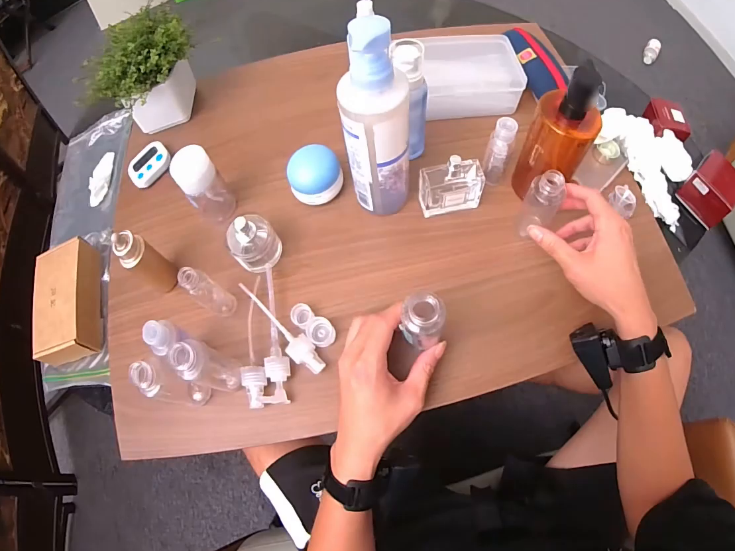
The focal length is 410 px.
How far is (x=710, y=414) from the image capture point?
0.876 meters

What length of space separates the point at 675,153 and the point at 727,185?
109 mm

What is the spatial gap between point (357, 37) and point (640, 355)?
1.208 feet

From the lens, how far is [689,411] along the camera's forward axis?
91.9 cm

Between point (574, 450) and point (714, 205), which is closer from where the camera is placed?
point (714, 205)

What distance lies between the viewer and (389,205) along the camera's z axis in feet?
1.490

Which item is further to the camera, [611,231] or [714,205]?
[714,205]

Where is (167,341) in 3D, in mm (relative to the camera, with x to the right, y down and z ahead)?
(-200, 65, 365)

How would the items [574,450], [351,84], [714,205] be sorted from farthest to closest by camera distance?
[574,450], [714,205], [351,84]

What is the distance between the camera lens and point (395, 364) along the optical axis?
14.73 inches

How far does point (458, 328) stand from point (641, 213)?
0.979ft

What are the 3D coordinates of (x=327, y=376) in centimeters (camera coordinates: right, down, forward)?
(-4.4, 10.4, 41.7)

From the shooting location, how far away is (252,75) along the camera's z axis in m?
0.612

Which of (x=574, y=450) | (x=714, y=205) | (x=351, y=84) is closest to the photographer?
(x=351, y=84)

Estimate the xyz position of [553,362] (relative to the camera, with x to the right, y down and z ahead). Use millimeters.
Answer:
(194, 96, 398)

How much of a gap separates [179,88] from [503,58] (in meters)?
0.501

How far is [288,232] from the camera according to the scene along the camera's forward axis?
1.588ft

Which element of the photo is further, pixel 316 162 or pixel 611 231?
pixel 316 162

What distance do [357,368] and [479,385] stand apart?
14.3 cm

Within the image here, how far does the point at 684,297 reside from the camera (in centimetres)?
39.5

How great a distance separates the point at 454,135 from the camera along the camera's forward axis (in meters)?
0.504

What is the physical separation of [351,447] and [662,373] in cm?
30.3

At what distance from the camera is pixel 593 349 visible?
36.1cm
